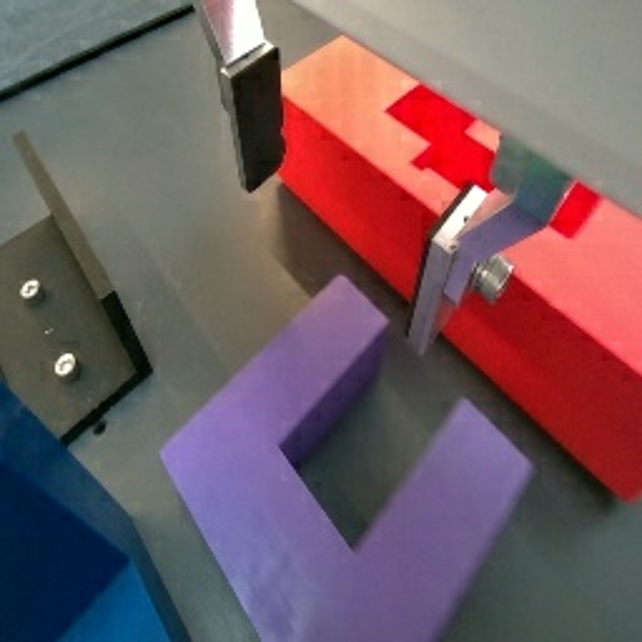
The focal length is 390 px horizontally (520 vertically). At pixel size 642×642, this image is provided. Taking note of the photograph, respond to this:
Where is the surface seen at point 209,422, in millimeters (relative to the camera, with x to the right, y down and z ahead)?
(-41, 30, 153)

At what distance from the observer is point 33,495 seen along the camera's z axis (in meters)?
0.084

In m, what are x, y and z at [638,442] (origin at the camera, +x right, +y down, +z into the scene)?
(0.120, 0.034, 0.143)

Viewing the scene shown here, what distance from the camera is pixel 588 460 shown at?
0.538 feet

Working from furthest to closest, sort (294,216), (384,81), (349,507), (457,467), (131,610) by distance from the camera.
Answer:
(294,216), (384,81), (349,507), (457,467), (131,610)

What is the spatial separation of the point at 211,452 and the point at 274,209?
0.142 m

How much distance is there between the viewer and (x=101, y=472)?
0.176m

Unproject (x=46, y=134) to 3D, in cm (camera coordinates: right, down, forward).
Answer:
(-20.7, -10.8, 29.9)

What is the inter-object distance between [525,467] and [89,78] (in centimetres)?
38.9

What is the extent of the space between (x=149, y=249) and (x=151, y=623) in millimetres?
168

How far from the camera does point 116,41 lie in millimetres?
359

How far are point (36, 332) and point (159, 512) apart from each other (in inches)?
4.13

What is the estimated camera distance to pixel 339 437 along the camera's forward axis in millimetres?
182

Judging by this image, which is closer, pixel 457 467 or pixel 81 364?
pixel 457 467

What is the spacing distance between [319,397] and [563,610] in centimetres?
11.1

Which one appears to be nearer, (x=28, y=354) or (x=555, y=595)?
(x=555, y=595)

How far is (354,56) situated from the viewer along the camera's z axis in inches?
9.36

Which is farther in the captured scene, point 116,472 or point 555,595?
point 116,472

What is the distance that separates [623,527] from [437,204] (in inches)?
5.02

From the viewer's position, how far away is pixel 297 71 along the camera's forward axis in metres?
0.230

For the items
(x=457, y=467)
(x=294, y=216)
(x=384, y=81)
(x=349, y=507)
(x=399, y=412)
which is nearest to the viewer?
(x=457, y=467)

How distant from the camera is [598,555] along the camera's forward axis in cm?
15.6

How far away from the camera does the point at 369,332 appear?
0.564ft
